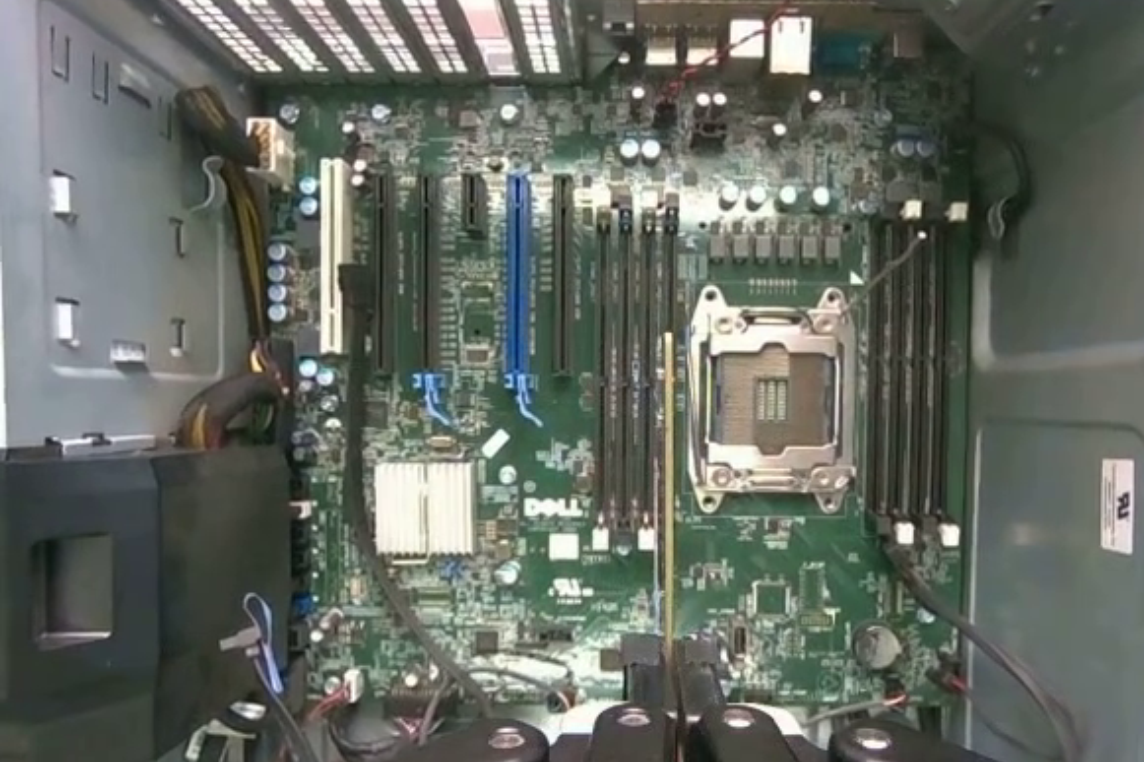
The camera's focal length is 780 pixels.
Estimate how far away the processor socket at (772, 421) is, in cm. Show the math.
True size ~ 8.4 cm
Opposite edges: (772, 308), (772, 491)
Size in pixels = 491 - 308 = 183 px
Depth = focal length * true size / size in pixels = 780 * 8.4 / 183 = 35.8 cm
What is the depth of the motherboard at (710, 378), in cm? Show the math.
True size ~ 30.4 cm
Opposite edges: (301, 382), (966, 377)
Size in pixels = sqrt((966 - 301)**2 + (382 - 377)**2) = 665 px
Depth = focal length * true size / size in pixels = 780 * 30.4 / 665 = 35.7 cm
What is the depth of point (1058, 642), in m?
0.287
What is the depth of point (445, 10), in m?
0.287
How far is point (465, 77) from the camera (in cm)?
34.5
